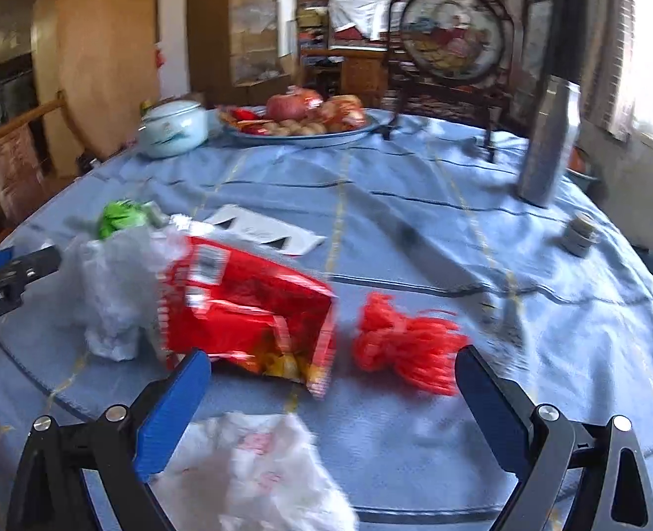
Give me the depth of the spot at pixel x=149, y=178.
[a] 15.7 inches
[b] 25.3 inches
[a]
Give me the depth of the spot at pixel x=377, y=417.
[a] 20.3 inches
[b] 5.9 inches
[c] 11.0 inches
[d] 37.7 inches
[b]
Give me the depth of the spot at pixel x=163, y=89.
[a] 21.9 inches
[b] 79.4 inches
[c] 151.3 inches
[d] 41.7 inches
[b]
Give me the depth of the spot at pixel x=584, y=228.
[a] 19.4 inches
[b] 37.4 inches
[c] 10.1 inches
[c]
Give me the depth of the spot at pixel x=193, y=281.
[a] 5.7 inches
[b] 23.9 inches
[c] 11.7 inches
[a]
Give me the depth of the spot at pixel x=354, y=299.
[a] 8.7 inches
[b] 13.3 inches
[a]
